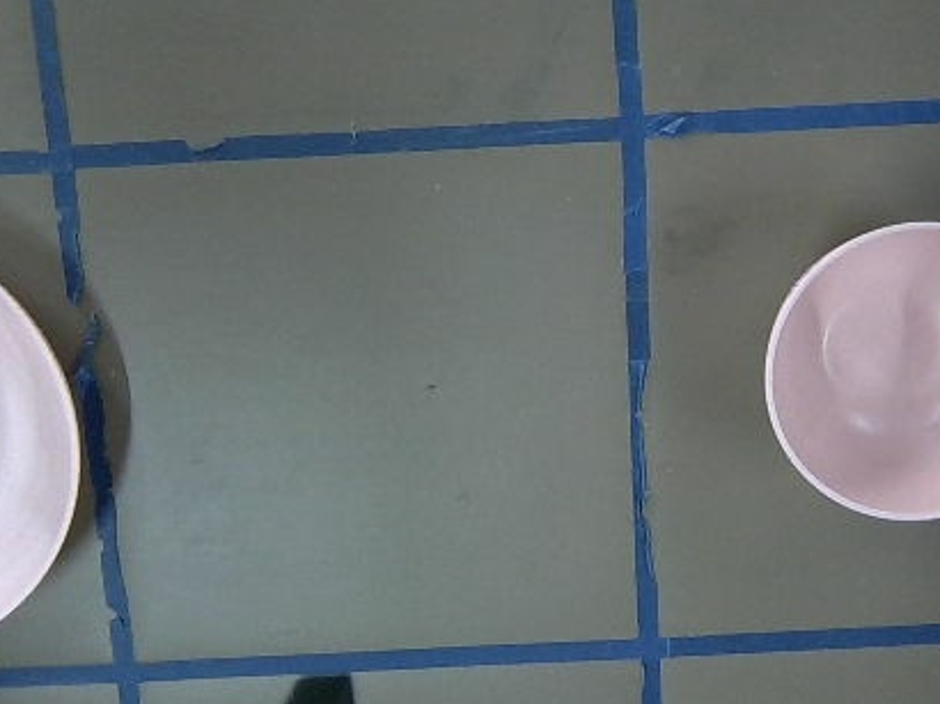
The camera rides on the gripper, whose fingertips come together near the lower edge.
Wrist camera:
the bowl seen at (918, 347) left or right of hand: right
forward gripper travel left to the bowl seen at (918, 347) (inches): 11.9
the bowl seen at (918, 347) vert. offset from the gripper axis, wrist cam (inches; use signs: + is down): -0.4
